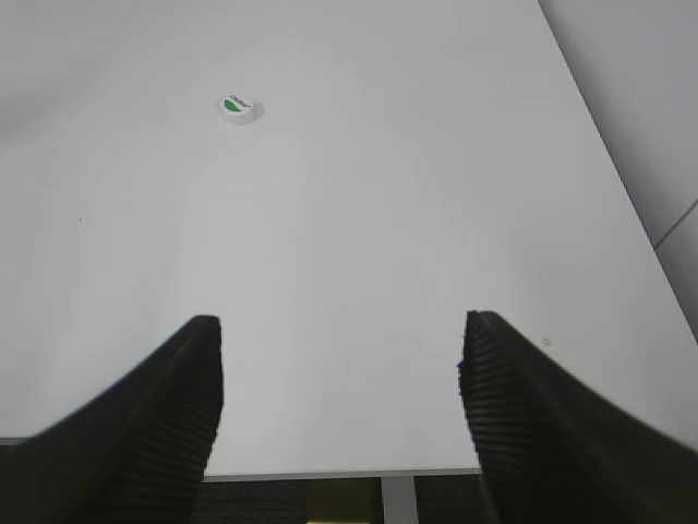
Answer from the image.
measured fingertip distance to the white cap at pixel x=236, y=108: 41.5 centimeters
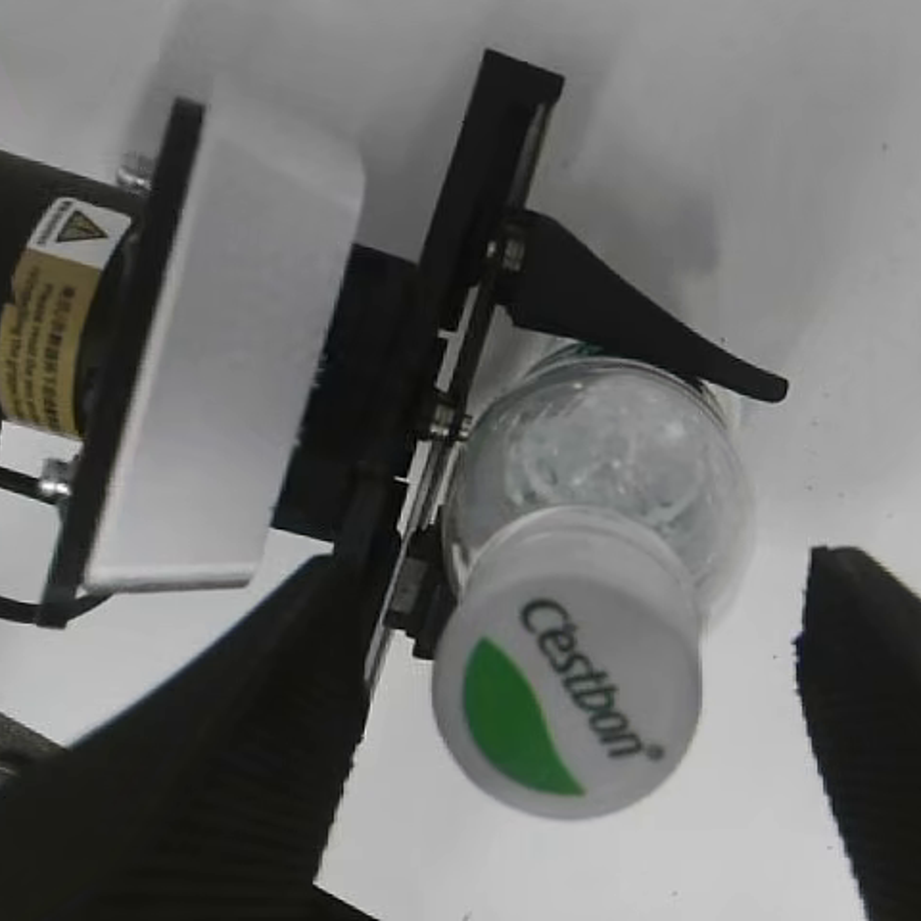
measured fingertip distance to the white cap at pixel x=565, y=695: 1.3 centimeters
